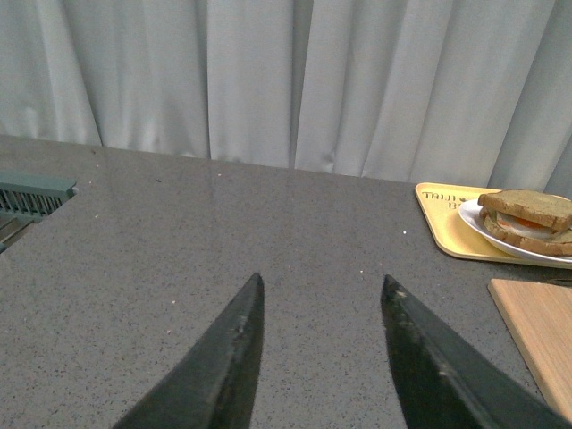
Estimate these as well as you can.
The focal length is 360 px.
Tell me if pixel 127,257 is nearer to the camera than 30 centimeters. No.
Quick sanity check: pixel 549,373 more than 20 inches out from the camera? No.
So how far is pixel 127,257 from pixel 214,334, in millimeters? 469 millimeters.
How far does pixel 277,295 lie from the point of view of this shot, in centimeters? 44.9 centimeters.
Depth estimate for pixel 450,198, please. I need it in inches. 26.9 inches.
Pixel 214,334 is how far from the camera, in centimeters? 7.2 centimeters.
